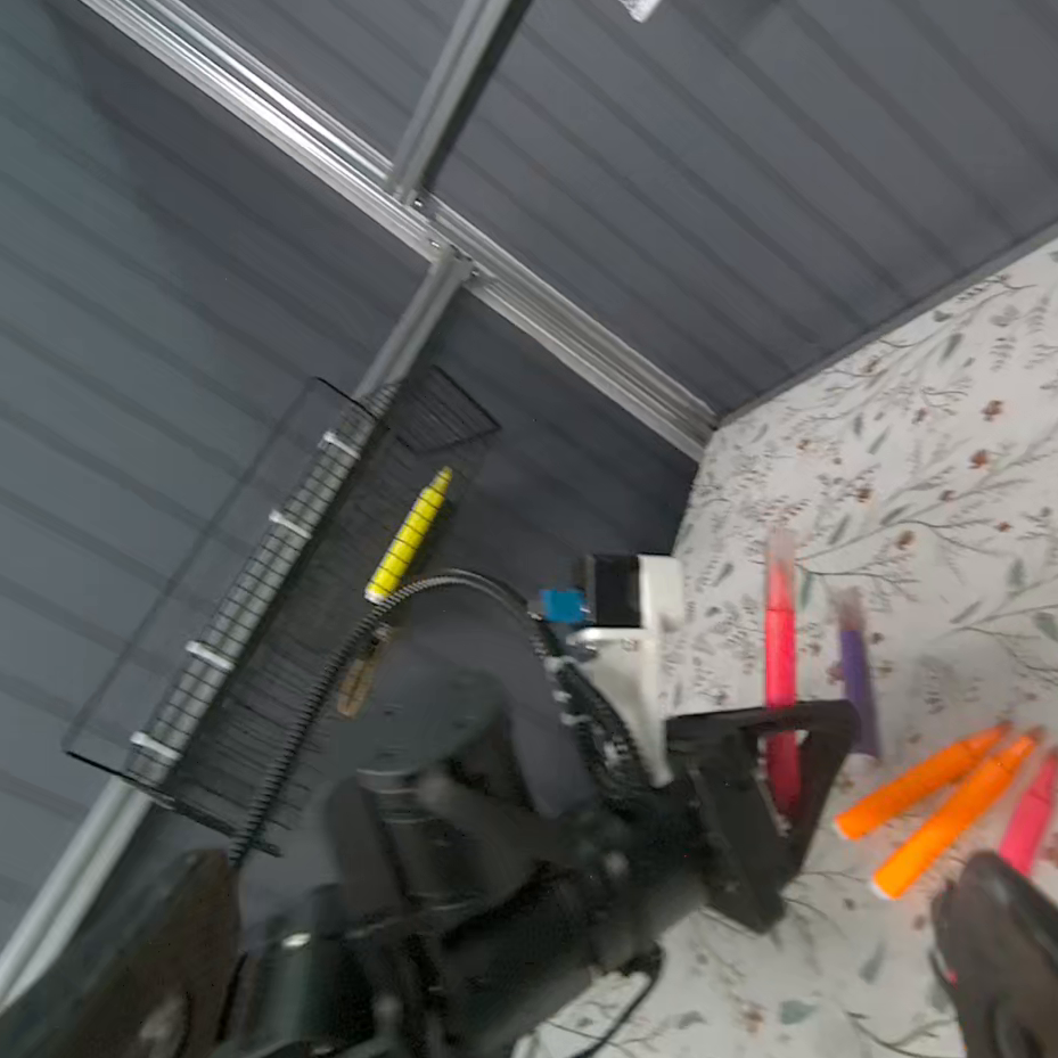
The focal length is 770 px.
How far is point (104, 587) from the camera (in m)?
0.640
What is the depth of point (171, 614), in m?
0.657
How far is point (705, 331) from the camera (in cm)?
89.1
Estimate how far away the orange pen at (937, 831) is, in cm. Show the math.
Real size: about 12.0 cm
Edge pixels: (877, 892), (1039, 730)
Apparent size = sqrt((1039 - 877)^2 + (892 - 730)^2) = 229 px
Depth = focal length * real size / apparent size = 770 * 12.0 / 229 = 40.3 cm
